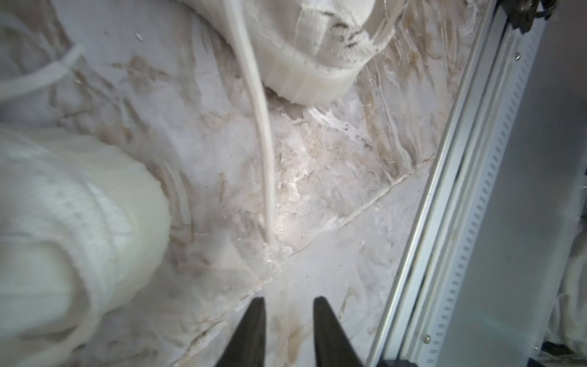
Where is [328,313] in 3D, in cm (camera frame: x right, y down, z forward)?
(1.5, 4.5, 8.1)

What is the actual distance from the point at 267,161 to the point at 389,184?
126 mm

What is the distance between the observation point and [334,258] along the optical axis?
0.181m

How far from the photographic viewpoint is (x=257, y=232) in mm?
147

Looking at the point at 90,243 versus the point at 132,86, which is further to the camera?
the point at 132,86

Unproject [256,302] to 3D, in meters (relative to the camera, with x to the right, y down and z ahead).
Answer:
(-0.014, 0.045, 0.089)

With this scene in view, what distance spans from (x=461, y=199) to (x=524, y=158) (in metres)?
0.176

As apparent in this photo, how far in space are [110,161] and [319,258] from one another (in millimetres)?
148

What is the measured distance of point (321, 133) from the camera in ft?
0.527

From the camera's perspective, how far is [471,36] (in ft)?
0.751

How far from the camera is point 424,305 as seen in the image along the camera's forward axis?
0.247m

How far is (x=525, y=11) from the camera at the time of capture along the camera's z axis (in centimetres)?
24.5

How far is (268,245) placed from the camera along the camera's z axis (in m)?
0.152

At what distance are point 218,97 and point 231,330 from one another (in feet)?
0.487

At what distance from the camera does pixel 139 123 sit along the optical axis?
0.111m

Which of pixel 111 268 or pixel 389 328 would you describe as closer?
pixel 111 268

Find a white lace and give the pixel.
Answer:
(263, 143)

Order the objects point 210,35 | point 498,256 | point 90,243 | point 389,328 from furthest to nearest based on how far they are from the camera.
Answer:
point 498,256 > point 389,328 > point 210,35 > point 90,243
